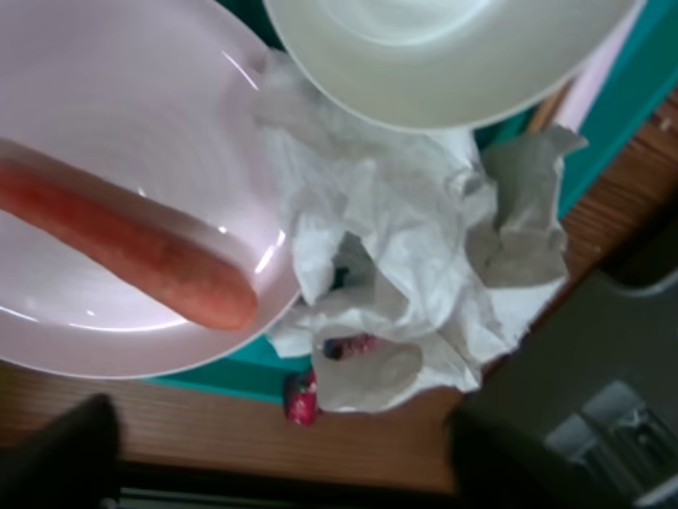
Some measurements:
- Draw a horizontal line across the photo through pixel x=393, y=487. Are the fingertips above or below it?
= above
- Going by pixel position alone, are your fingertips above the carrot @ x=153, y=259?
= no
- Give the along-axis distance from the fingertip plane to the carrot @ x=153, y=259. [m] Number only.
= 0.100
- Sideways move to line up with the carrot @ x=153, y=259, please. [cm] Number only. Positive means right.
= -5.5
